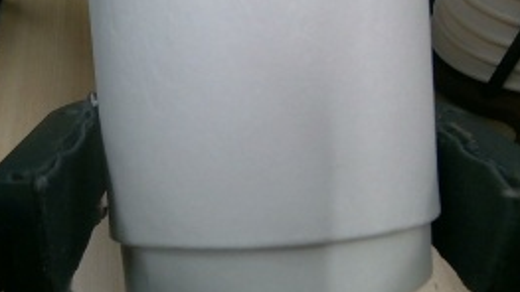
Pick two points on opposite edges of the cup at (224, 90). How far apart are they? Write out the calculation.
Actual span ≈ 6.1 cm
Endpoints: (99, 97), (432, 80)
Span in the image = √((432 − 99)² + (97 − 80)²) = 333 px
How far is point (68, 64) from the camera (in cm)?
29.4
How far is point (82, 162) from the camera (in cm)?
7.7
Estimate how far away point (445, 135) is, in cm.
8.1
